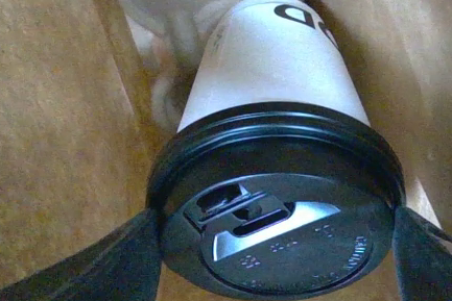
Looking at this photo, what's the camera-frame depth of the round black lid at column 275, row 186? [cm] 11.7 cm
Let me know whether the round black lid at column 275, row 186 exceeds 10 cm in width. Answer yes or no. no
